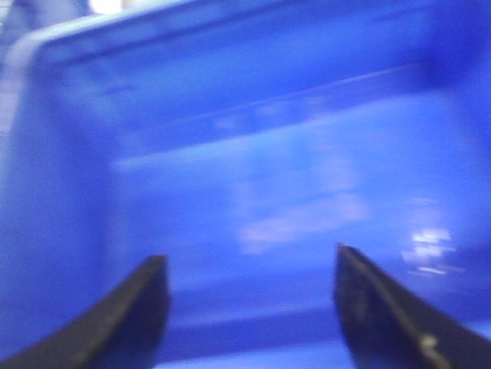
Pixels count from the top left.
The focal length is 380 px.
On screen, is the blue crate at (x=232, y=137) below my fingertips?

no

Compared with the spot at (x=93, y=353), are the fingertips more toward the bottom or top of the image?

top

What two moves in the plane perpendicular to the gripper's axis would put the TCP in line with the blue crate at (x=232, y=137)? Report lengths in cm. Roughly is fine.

left 2, down 5

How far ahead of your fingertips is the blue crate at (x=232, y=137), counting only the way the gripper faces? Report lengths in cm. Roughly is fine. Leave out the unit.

35

